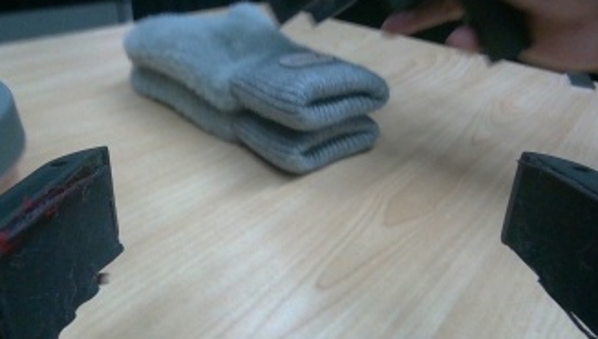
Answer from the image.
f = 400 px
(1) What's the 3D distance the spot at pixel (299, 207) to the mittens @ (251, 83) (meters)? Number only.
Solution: 0.078
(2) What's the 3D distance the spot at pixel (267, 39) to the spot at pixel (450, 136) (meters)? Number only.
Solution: 0.157
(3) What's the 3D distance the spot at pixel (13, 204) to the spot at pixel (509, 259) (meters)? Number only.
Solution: 0.208
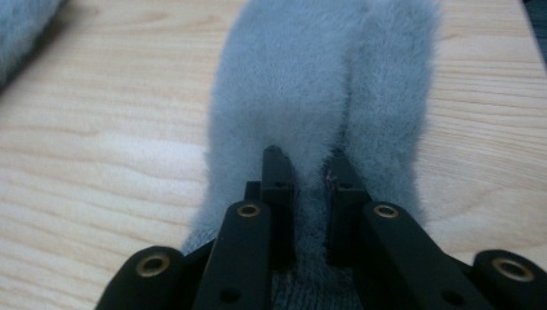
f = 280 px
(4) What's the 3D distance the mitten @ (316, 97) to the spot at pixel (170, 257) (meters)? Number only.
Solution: 0.092
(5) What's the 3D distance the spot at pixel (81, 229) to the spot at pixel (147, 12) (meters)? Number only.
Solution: 0.147
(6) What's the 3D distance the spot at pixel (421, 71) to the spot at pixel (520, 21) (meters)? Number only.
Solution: 0.088
